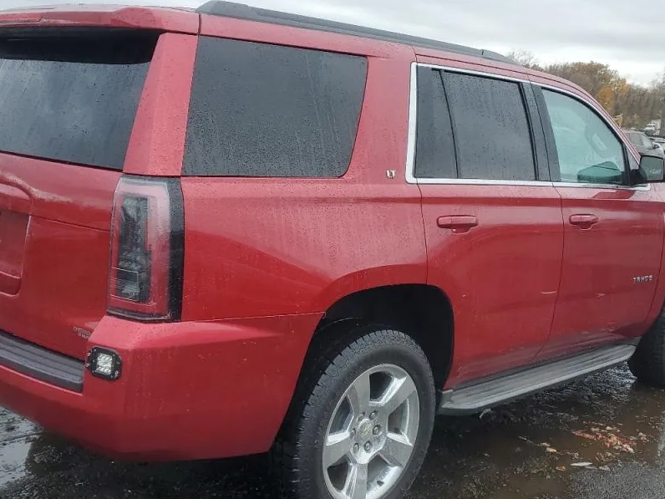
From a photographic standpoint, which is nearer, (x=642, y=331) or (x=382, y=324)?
(x=382, y=324)

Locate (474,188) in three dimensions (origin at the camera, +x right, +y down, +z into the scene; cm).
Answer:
(64, -27, 356)

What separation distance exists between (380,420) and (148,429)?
41.7 inches

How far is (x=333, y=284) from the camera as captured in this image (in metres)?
2.91

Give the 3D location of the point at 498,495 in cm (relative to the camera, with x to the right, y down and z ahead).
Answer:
(78, 115, 370)

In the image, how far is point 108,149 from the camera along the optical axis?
267cm

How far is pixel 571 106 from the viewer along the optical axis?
4.49 meters

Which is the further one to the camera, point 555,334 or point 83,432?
point 555,334

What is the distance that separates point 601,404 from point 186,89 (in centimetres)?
368

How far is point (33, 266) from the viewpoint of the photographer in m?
2.78

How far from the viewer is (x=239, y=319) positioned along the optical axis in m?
2.68

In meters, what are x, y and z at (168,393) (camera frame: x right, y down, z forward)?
(-0.52, 0.46, 2.55)

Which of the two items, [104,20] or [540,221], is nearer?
[104,20]

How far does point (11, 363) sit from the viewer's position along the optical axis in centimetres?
279

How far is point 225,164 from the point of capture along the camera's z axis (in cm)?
269

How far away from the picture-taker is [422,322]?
3.55 meters

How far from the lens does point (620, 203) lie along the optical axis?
448cm

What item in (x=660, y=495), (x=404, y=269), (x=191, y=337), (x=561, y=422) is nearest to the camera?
(x=191, y=337)

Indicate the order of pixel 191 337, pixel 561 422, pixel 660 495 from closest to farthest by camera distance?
1. pixel 191 337
2. pixel 660 495
3. pixel 561 422

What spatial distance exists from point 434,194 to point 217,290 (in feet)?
3.73

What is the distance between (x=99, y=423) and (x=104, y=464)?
129 centimetres

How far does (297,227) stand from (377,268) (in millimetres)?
407

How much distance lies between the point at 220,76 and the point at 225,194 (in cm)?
42
